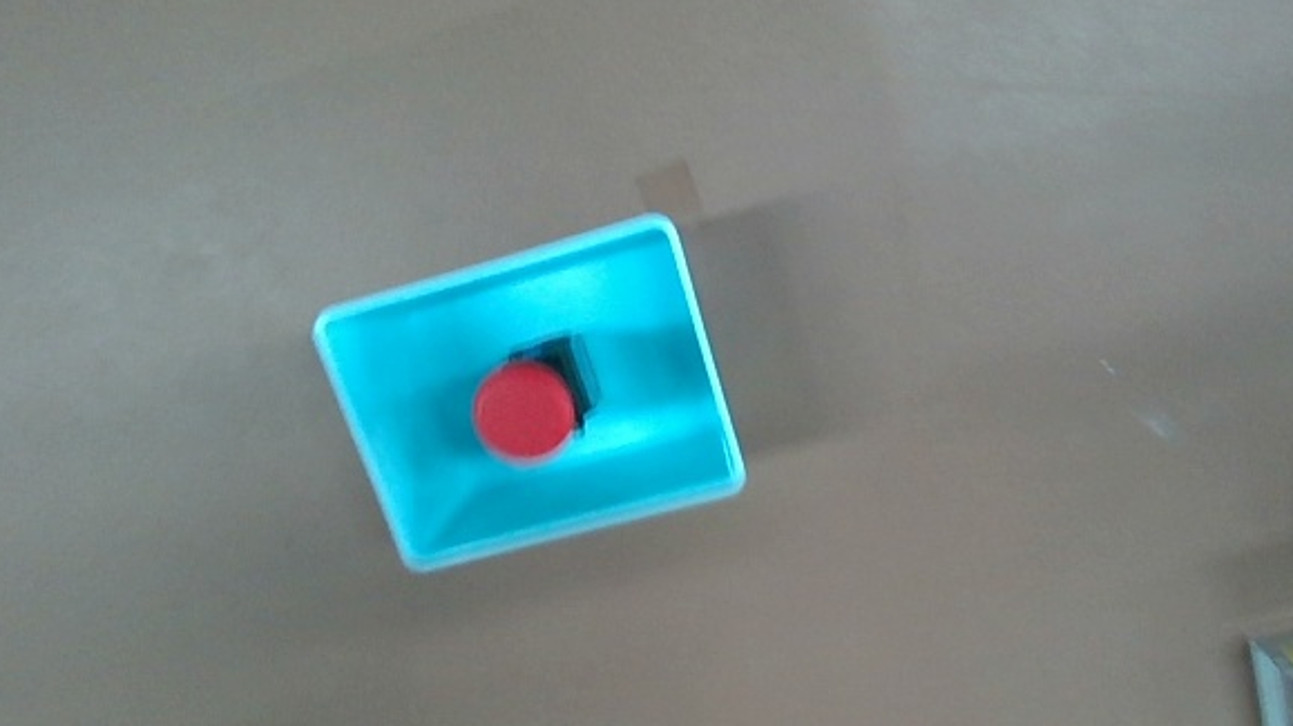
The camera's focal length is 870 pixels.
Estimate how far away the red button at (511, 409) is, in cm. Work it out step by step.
Physical size ≈ 3.8 cm
Endpoints: (474, 409), (575, 409)
Size in the image = 575 - 474 = 101 px
Distance from the camera = focal length × physical size / size in the image = 870 × 3.8 / 101 = 32.7 cm
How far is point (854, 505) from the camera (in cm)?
41.5
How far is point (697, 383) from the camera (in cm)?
40.1
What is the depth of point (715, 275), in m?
0.388
